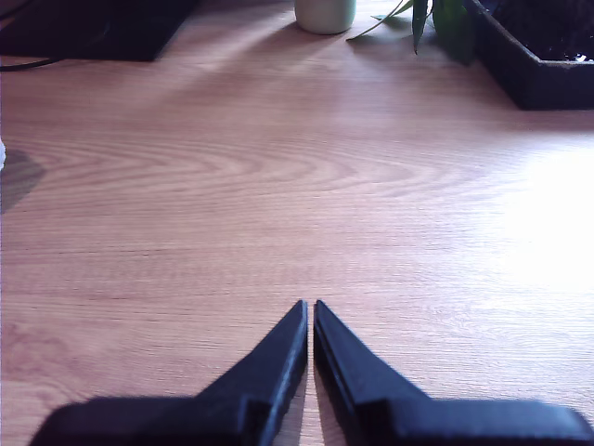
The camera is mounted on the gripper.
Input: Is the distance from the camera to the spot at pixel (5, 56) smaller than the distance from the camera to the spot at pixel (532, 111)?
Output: No.
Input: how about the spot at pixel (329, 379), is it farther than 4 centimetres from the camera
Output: Yes.
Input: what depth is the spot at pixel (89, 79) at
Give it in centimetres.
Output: 36.2 centimetres.
